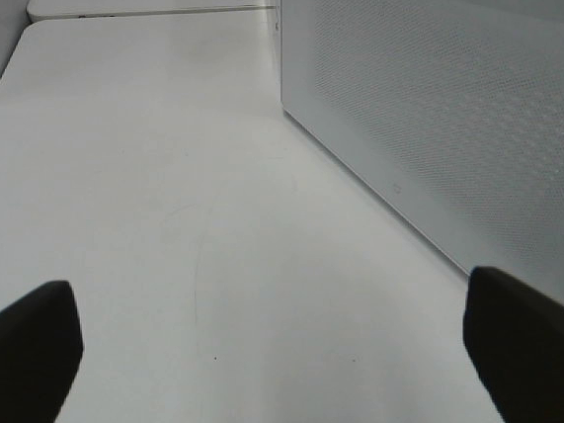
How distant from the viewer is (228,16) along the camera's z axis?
683 mm

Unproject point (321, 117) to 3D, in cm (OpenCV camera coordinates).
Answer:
(4.0, -9.5, 49.0)

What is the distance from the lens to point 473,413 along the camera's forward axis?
34.4cm

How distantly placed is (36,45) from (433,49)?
0.54 metres

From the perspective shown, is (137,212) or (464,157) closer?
(464,157)

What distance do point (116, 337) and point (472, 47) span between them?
327 millimetres

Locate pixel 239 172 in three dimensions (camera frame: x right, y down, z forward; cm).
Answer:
(-4.3, -4.0, 49.2)

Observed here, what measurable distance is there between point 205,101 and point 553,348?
1.695 feet

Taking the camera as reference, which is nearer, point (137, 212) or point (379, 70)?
point (379, 70)

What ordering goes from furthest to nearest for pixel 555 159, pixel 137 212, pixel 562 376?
1. pixel 137 212
2. pixel 555 159
3. pixel 562 376

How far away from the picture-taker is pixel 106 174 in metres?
0.49

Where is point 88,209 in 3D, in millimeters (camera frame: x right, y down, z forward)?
(-185, -2, 465)

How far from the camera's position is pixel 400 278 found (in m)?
0.41

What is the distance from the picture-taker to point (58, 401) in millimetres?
112

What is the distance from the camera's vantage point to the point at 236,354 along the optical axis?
372 millimetres

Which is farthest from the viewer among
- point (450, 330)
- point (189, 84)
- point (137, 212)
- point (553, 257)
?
point (189, 84)

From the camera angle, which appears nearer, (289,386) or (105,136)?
(289,386)

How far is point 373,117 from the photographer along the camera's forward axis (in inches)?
16.39

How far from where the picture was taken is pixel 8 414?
9.2cm

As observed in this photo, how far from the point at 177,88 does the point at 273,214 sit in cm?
22.9

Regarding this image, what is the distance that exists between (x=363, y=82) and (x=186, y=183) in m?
0.20

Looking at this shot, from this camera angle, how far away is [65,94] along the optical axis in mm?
578

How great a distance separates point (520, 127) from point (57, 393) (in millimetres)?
287
